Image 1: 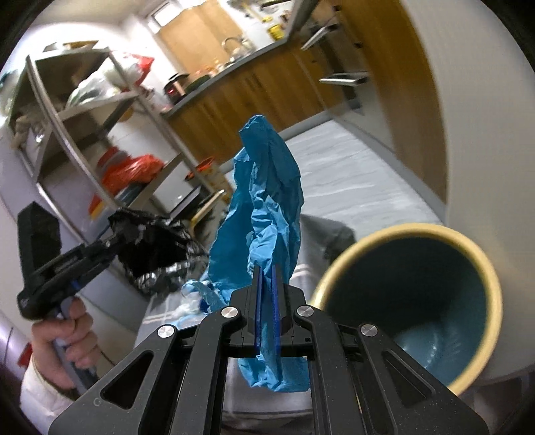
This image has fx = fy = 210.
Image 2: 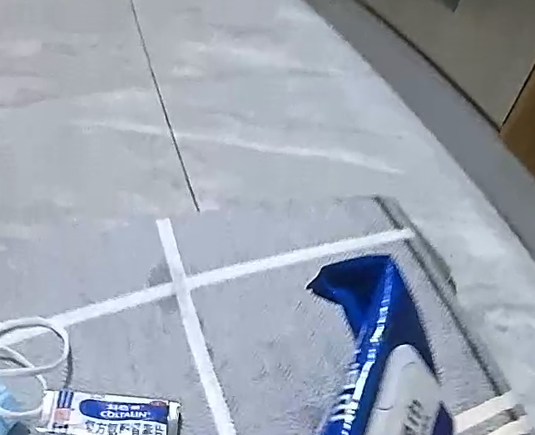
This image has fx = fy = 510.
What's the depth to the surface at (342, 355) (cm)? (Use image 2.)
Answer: 23.3
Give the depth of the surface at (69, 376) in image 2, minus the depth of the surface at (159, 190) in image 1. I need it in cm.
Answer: -94.8
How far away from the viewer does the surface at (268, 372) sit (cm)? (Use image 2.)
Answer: 22.2
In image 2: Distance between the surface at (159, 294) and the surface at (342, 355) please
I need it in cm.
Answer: 9.4
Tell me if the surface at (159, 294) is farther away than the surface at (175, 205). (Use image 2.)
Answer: no
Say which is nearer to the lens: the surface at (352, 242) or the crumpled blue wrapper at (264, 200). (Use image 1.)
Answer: crumpled blue wrapper at (264, 200)
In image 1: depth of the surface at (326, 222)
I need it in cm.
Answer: 48.0
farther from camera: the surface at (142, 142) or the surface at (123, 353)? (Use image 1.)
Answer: surface at (142, 142)
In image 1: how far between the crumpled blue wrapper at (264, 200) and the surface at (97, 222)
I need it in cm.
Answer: 71.2
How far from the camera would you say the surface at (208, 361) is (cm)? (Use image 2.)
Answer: 22.3
